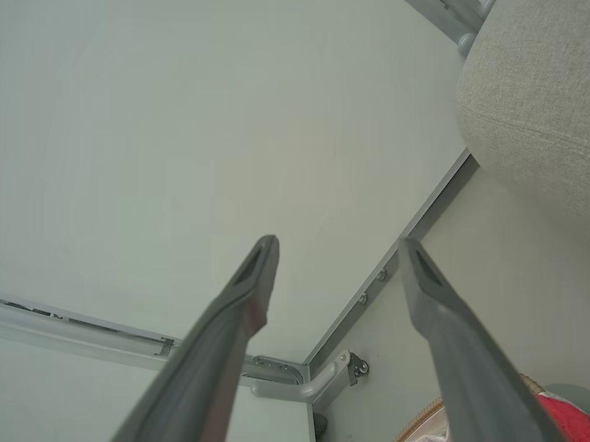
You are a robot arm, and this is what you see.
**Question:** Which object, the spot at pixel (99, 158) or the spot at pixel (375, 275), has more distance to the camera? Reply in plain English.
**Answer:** When the spot at pixel (99, 158) and the spot at pixel (375, 275) are compared by camera distance, the farther is the spot at pixel (375, 275).

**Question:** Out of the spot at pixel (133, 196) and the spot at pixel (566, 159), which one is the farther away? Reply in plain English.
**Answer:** Of the two, the spot at pixel (133, 196) and the spot at pixel (566, 159), the farther is the spot at pixel (133, 196).

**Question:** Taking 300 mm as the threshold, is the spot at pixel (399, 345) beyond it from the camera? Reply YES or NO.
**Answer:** YES

